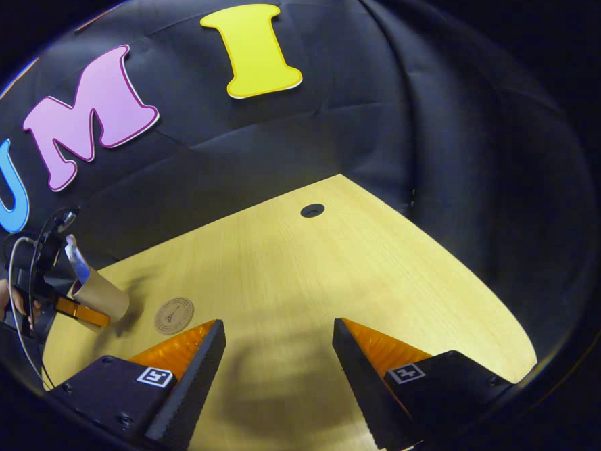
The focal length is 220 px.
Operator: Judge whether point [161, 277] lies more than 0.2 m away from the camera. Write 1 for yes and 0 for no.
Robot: 1
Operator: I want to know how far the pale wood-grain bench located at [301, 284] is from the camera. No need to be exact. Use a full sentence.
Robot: In camera coordinates, the pale wood-grain bench located at [301, 284] has a depth of 0.32 m.
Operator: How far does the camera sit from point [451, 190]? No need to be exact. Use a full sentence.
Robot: The z-distance from the camera to point [451, 190] is 0.47 m.
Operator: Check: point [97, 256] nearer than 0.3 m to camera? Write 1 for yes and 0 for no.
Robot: 0
